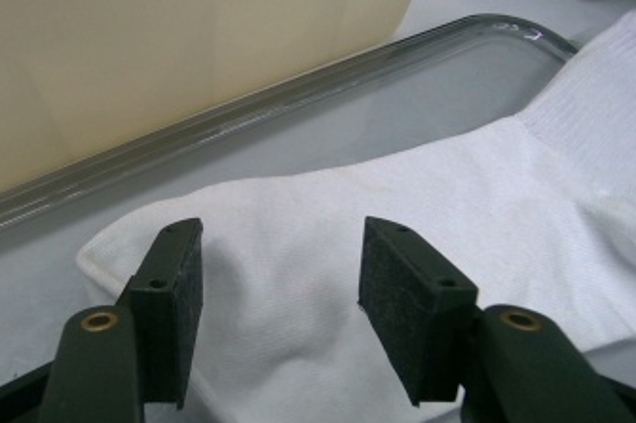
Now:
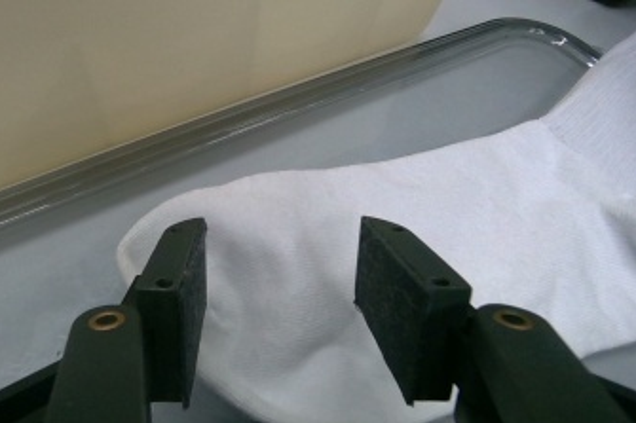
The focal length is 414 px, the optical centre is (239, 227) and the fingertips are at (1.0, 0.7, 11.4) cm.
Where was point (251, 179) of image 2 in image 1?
[214, 188]
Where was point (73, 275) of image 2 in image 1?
[30, 295]
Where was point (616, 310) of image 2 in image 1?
[591, 311]
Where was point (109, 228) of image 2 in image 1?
[68, 245]
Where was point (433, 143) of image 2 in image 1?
[405, 144]
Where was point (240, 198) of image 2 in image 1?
[200, 209]
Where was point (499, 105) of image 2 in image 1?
[473, 103]
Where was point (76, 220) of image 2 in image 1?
[35, 239]
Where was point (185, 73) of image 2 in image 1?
[144, 83]
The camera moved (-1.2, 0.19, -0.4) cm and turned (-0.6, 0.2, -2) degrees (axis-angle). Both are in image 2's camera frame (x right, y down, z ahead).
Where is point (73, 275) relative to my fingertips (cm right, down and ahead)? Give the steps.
Same point in image 1: (30, 295)
Lens distortion: small
Without the rotation = (30, 295) rotated by (0.6, -0.2, 2) degrees = (26, 283)
Parallax in x = 26 - 73 = -47 px
Pixels from centre = 26 - 239 = -213 px
Depth = (focal length * move right - pixels from centre * move ahead) / parallax = (414 * (-1.2) - (-213) * (-0.4)) / (-47) = (-496.8 - 85.2) / (-47) = -582 / (-47) = 12.4 cm
Right of the camera = (x - centre x) * depth / focal length = (73 - 239) * 12.4 / 414 = -5.0 cm
Down from the camera = (y - centre y) * depth / focal length = (275 - 227) * 12.4 / 414 = 1.4 cm
Offset = (right, down, depth) - fingertips = (-5.0, 1.4, 12.4) - (1.0, 0.7, 11.4) = (-6.0, 0.7, 1.0) cm
Is that point where the fingertips would close? no
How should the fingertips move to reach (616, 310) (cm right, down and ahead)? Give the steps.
Same point in image 1: (591, 311)
Lens distortion: small
Without the rotation = (591, 311) rotated by (0.6, -0.2, 2) degrees = (585, 318)
Parallax in x = 585 - 616 = -31 px
Pixels from centre = 585 - 239 = 346 px
Depth = (focal length * move right - pixels from centre * move ahead) / parallax = (414 * (-1.2) - 346 * (-0.4)) / (-31) = (-496.8 - (-138.4)) / (-31) = -358.4 / (-31) = 11.6 cm
Right of the camera = (x - centre x) * depth / focal length = (616 - 239) * 11.6 / 414 = 10.6 cm
Down from the camera = (y - centre y) * depth / focal length = (310 - 227) * 11.6 / 414 = 2.3 cm
Offset = (right, down, depth) - fingertips = (10.6, 2.3, 11.6) - (1.0, 0.7, 11.4) = (9.6, 1.6, 0.2) cm
Is that point where the fingertips would close? no
